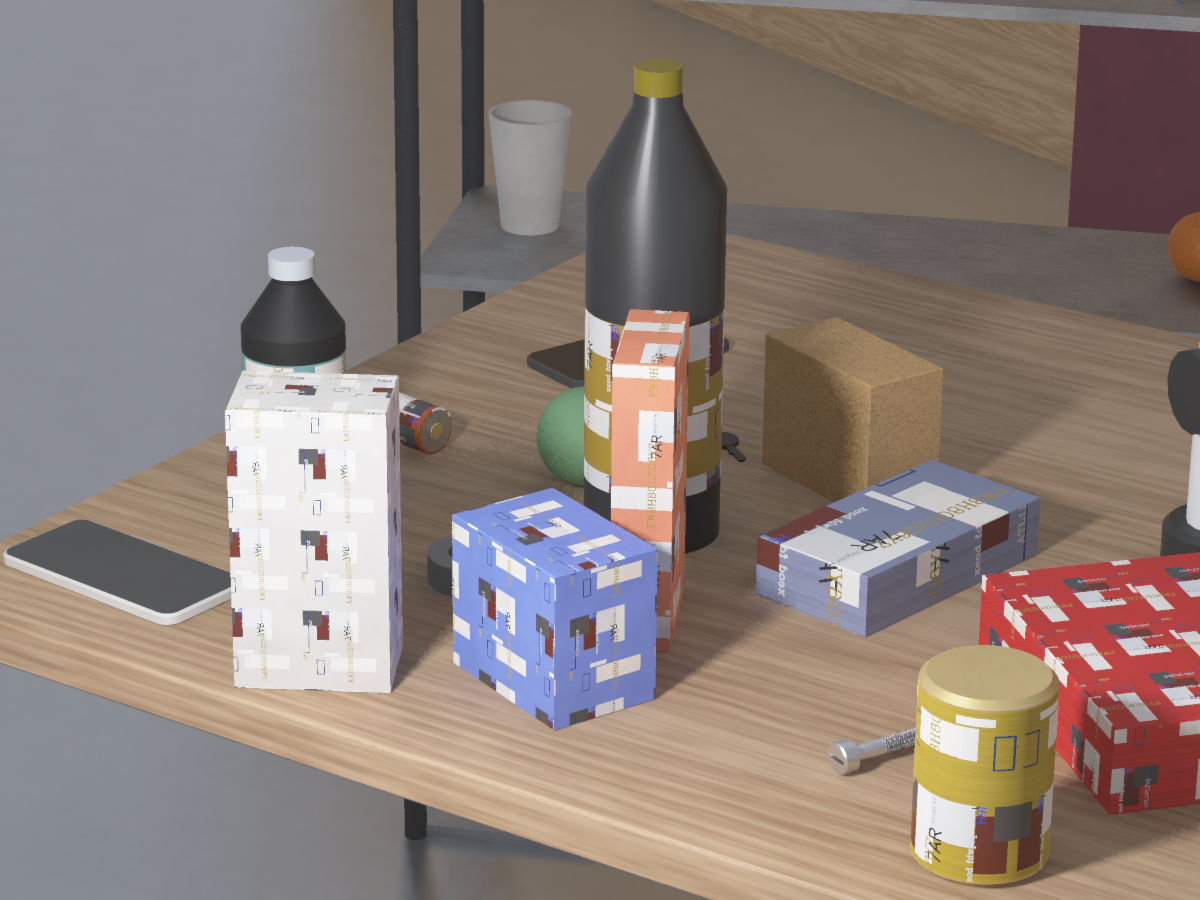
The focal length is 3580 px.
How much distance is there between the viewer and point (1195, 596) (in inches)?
82.72

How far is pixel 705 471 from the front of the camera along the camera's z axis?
2269 mm

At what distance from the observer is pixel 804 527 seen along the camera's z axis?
2220 millimetres

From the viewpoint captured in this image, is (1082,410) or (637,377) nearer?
(637,377)

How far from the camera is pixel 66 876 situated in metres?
3.385

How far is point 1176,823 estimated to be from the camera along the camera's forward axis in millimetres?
1957

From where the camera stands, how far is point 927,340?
8.647ft

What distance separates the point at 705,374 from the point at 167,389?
2370 millimetres

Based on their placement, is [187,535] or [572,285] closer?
[187,535]

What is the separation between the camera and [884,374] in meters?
2.315

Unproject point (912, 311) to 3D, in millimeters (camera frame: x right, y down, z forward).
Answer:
(235, -104, 2692)

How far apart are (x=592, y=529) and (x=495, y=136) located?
128.6cm

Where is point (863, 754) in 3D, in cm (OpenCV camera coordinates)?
(14.8, 17.1, 200.6)

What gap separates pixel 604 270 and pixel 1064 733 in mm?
424

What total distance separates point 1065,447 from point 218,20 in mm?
3840

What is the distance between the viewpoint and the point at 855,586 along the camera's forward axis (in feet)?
7.094

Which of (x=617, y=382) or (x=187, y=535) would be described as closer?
(x=617, y=382)

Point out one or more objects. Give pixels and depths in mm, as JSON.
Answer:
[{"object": "box", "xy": [315, 531], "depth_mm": 2056}, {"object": "bottle", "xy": [658, 269], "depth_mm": 2201}]
